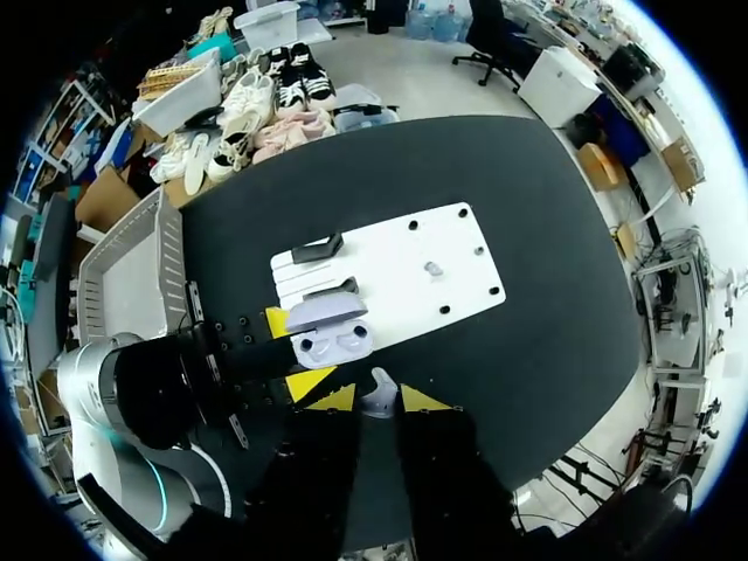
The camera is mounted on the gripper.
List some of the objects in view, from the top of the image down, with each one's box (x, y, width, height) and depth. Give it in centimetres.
- pink shoe: [252, 123, 57, 42], 53.0 cm
- white sneaker: [183, 133, 26, 62], 57.3 cm
- white rectangular board: [271, 202, 235, 147], 32.1 cm

